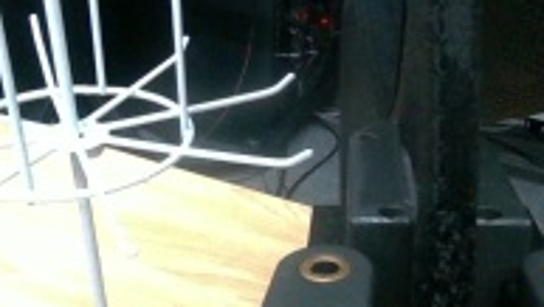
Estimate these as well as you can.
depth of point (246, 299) Roughly 19.1in from the viewpoint.
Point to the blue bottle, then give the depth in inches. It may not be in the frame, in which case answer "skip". skip
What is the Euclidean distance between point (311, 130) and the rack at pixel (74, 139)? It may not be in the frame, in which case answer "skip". About 71.5in apart.
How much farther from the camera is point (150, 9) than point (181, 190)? Just about 45.7in.
